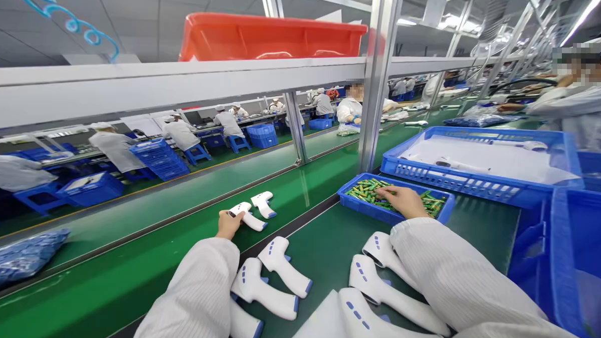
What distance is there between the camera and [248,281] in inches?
12.01

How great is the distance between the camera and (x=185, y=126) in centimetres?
289.1

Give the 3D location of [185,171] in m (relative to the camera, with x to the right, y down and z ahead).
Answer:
(-2.503, 0.059, 3.164)

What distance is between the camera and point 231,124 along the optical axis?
3.46m

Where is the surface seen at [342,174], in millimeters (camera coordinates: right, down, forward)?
(216, 39, 833)

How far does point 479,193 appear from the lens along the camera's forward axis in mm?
531

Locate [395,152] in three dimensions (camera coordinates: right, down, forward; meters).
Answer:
(0.432, -0.100, 0.762)

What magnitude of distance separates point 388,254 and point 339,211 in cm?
20.1

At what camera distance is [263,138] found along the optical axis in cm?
363.5

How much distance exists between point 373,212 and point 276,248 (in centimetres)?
29.2

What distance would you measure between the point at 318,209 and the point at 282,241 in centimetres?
18.0

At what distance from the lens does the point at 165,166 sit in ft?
9.29

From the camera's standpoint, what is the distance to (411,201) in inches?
14.67

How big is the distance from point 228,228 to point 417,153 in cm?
88.7

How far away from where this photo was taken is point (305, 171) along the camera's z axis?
0.88m

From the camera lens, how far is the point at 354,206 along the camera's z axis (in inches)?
19.32

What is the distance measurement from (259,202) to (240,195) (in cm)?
10.3
